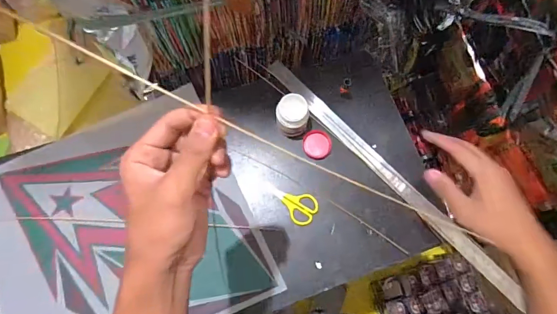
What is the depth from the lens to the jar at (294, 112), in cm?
67.2
